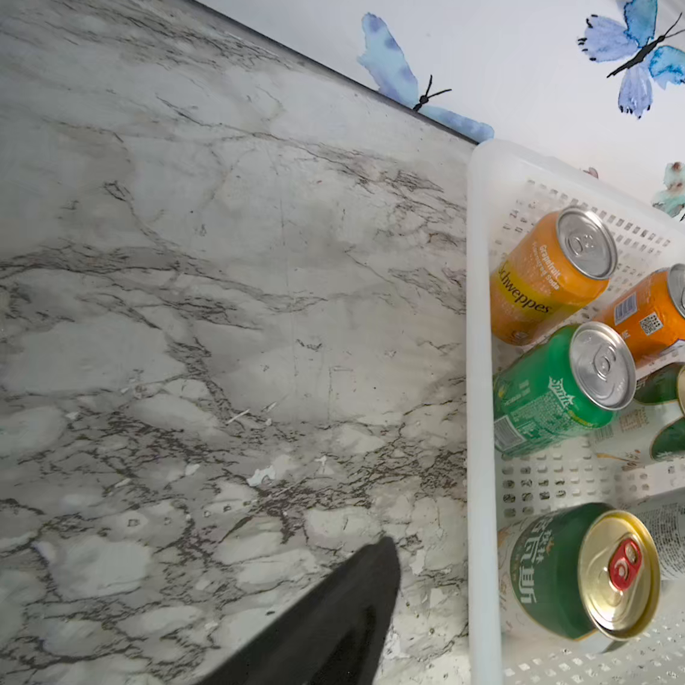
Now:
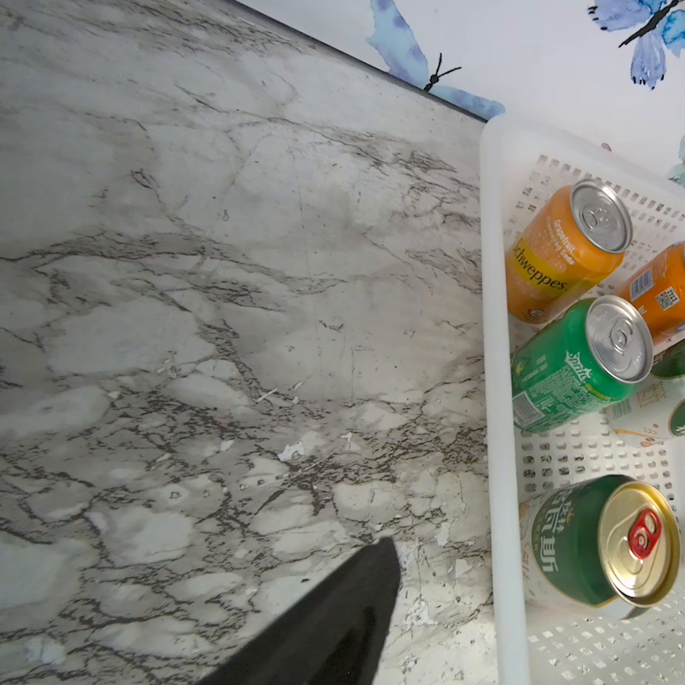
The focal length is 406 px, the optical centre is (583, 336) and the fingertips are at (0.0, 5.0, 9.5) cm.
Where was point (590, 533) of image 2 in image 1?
[570, 563]
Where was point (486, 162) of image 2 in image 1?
[474, 184]
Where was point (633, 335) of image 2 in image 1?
[616, 362]
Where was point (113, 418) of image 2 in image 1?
[70, 440]
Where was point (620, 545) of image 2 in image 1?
[600, 576]
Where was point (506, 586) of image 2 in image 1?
[482, 613]
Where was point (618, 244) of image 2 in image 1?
[603, 270]
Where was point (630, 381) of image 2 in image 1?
[612, 408]
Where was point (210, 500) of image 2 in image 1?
[172, 528]
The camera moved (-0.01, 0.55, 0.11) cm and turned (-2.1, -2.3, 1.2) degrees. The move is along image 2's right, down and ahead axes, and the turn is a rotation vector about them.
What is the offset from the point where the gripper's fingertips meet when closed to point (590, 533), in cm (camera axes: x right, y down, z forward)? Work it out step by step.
In image 1: (570, 563)
Lens distortion: small, but non-square pixels can throw off triangulation
Depth ≈ 18.8 cm
Right of the camera ≈ 0.3 cm
Down from the camera ≈ 8.6 cm
From the fingertips = (right, down, depth) − fingertips = (0.3, 8.6, 18.8) − (0.0, 5.0, 9.5) = (0.3, 3.6, 9.3) cm
If I closed now, would that point be between the fingertips? no
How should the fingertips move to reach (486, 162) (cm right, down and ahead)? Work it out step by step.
In image 1: (474, 184)
Lens distortion: small, but non-square pixels can throw off triangulation
Depth ≈ 25.2 cm
Right of the camera ≈ -6.0 cm
Down from the camera ≈ -10.1 cm
From the fingertips = (right, down, depth) − fingertips = (-6.0, -10.1, 25.2) − (0.0, 5.0, 9.5) = (-6.0, -15.1, 15.7) cm
If I closed now, would that point be between the fingertips? no
